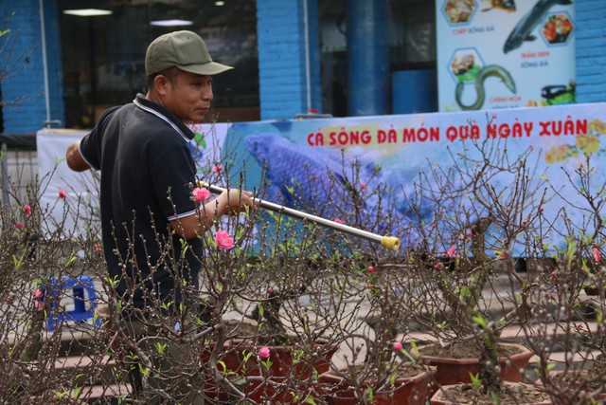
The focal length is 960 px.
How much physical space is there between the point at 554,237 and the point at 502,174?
0.66 metres

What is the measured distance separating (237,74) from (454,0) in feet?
10.2

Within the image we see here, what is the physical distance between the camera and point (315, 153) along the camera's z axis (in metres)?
8.70

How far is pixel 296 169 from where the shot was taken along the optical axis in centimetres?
869

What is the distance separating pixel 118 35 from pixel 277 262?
932cm

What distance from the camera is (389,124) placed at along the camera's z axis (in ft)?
27.5

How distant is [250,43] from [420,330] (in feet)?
22.3

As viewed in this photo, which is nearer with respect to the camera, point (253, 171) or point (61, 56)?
point (253, 171)

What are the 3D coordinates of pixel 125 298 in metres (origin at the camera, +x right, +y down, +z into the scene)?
(-0.69, 0.37, 3.76)

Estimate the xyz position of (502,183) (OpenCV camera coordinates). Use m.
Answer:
(1.63, -0.15, 7.86)

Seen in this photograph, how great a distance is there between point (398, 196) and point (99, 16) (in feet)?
23.5

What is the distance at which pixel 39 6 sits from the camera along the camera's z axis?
1357 centimetres

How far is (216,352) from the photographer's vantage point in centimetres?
319

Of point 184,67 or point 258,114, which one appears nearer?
point 184,67

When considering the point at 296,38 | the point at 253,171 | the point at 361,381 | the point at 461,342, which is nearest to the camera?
the point at 361,381

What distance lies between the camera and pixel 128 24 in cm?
1360

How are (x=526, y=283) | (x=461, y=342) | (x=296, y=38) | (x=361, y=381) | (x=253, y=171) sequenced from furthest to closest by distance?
(x=296, y=38), (x=253, y=171), (x=461, y=342), (x=526, y=283), (x=361, y=381)

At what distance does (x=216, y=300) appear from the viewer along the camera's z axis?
318cm

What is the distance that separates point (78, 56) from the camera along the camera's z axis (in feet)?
46.0

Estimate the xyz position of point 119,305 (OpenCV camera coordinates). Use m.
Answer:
(-0.62, 0.35, 3.26)

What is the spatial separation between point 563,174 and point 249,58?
233 inches

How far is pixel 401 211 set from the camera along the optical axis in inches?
327
